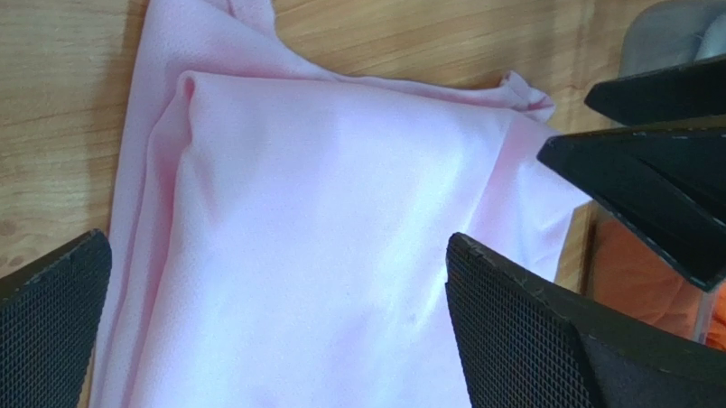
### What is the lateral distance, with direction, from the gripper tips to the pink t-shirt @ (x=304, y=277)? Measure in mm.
Right 10 mm.

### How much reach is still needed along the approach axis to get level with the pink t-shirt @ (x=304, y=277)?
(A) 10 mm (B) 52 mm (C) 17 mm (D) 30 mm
(D) 30 mm

